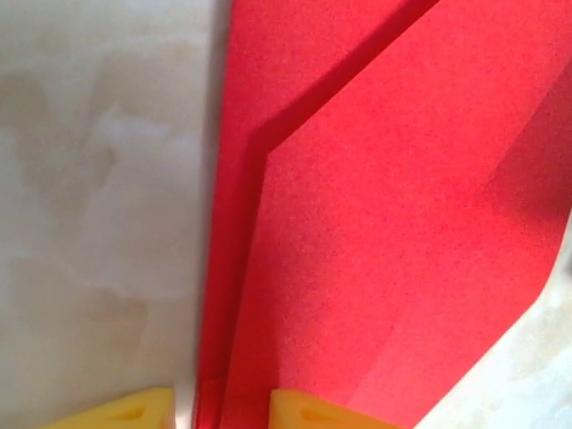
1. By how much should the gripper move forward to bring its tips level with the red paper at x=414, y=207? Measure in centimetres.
1.9
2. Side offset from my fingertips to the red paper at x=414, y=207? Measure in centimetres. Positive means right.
3.7
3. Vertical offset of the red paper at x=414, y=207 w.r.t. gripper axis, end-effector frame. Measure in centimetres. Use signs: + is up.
3.5
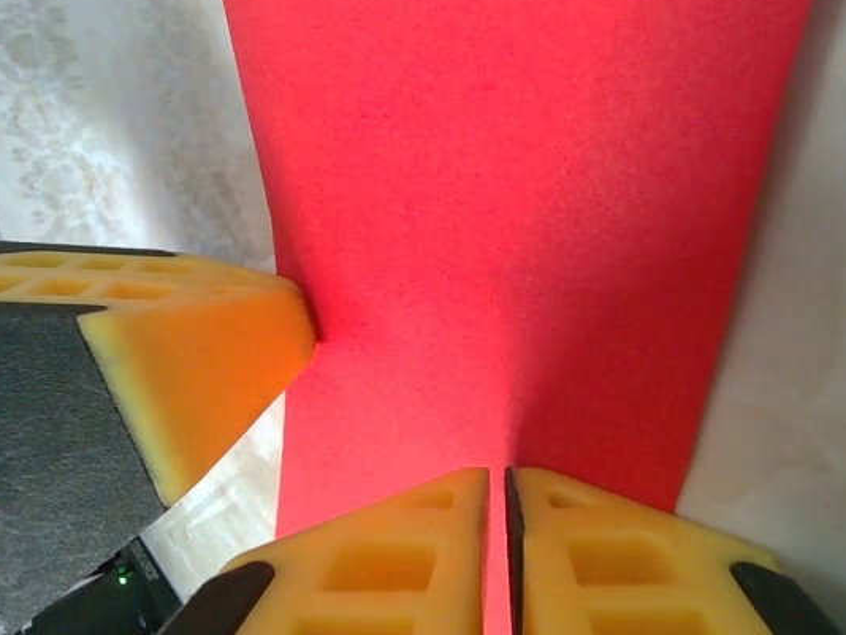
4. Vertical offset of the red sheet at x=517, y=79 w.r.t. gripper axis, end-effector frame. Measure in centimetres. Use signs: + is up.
6.0
